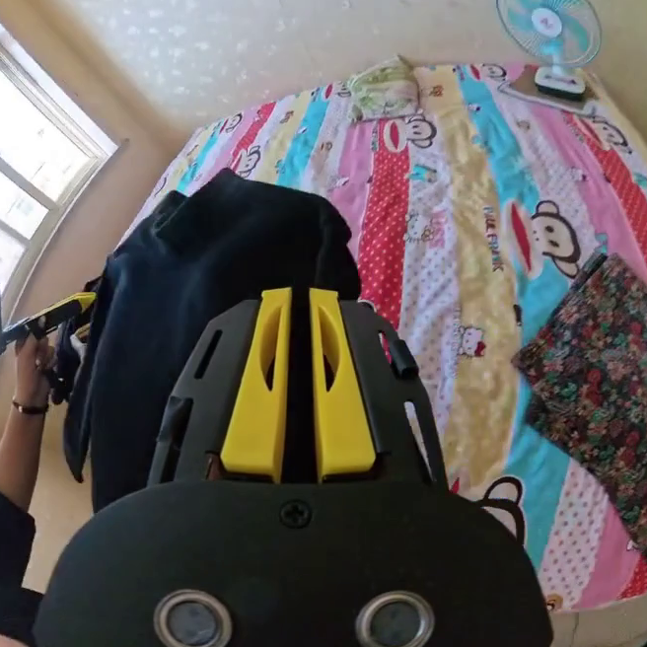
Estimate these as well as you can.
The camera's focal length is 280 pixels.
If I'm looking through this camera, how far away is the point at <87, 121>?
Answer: 108.6 cm
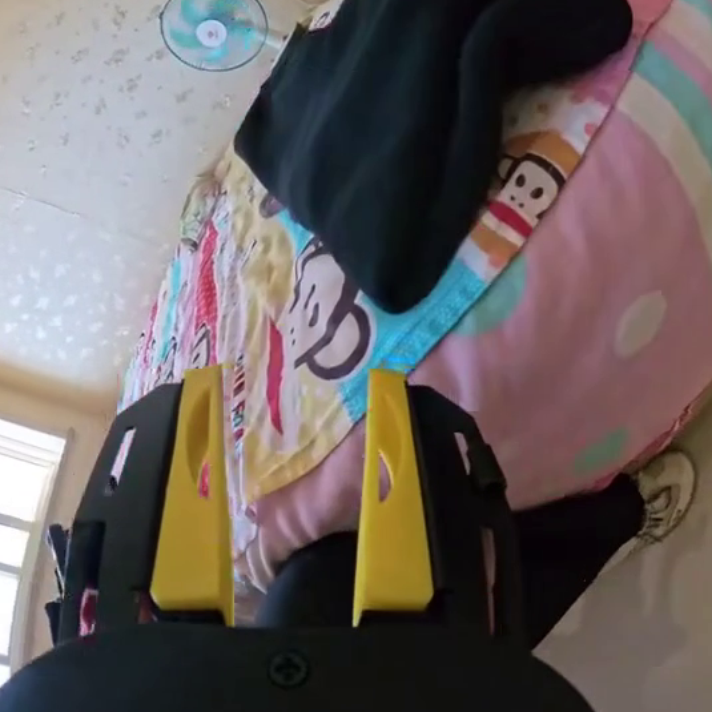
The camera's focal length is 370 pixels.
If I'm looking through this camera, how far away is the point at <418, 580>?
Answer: 6.2 cm
